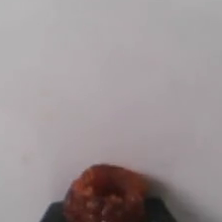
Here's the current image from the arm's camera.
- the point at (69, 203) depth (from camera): 107 millimeters
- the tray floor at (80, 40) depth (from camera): 105 millimeters
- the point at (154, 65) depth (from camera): 107 millimeters
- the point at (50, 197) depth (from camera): 124 millimeters
